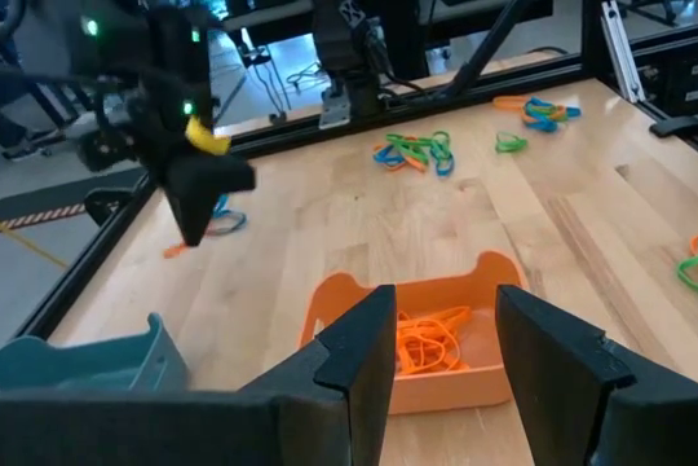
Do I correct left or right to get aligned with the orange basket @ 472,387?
right
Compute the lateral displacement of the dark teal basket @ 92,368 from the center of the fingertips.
left: 0.290 m
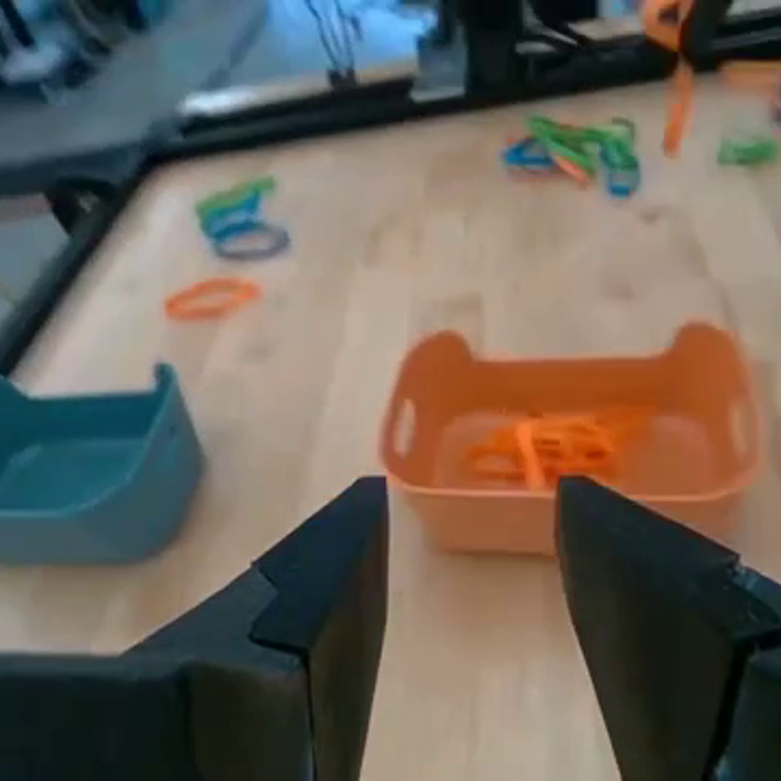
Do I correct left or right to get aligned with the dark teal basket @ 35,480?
left
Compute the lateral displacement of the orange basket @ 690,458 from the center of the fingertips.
right: 0.122 m
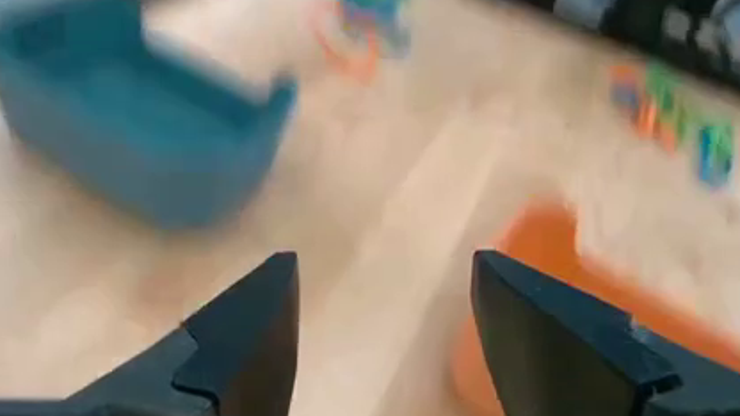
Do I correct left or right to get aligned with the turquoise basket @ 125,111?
left
